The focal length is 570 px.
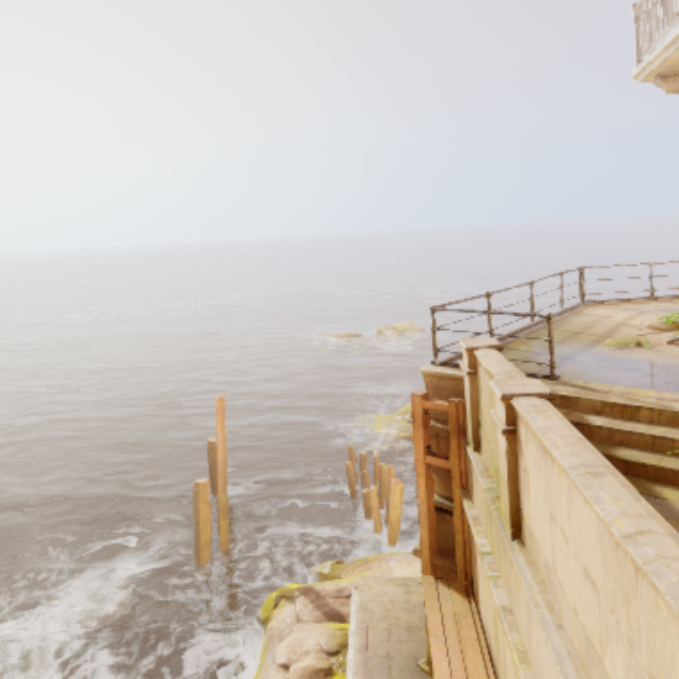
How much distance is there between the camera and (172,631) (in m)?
17.8

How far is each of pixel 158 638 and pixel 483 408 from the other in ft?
45.5

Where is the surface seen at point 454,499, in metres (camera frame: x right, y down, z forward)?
(1.76, 2.42, 9.75)

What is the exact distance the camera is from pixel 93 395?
42746 mm

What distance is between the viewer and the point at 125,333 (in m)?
70.1

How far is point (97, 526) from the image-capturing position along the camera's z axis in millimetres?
23850

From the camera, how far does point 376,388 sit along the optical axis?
4160 cm

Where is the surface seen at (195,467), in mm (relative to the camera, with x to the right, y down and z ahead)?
(-7290, 6102, 29271)

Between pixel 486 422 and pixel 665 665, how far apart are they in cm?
488

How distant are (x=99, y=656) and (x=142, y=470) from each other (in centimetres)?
1325

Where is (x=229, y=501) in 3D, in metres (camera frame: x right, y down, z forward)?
(-4.86, 6.70, 25.64)

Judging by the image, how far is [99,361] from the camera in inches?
2141

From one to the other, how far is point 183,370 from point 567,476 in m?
47.2

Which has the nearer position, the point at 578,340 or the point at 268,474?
the point at 578,340

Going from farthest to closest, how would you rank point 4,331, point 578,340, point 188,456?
point 4,331 > point 188,456 > point 578,340

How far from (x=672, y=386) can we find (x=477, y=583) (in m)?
4.00

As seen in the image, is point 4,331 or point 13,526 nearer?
point 13,526

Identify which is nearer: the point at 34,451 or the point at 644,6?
the point at 644,6

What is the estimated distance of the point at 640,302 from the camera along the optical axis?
16.0 m

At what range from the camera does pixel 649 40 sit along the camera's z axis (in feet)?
28.3

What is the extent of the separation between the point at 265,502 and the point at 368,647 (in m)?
14.6

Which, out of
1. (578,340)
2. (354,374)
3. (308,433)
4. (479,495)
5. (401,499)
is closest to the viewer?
(479,495)

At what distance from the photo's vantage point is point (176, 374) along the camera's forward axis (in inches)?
1898
